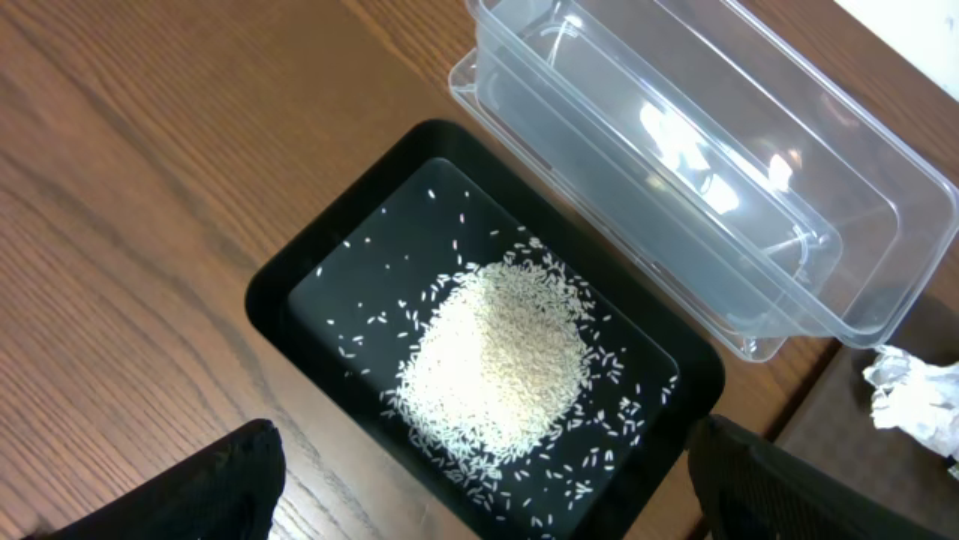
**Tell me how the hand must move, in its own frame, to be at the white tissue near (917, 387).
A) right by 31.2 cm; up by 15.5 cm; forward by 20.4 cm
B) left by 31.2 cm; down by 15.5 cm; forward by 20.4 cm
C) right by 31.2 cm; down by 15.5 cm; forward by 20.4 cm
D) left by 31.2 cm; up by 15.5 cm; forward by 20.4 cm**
C

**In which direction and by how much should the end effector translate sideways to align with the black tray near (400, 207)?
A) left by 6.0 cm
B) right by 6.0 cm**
A

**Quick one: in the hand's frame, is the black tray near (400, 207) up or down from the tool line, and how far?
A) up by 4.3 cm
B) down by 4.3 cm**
B

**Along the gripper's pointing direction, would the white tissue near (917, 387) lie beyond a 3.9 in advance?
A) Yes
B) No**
A

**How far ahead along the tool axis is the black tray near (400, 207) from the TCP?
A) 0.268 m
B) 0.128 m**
A

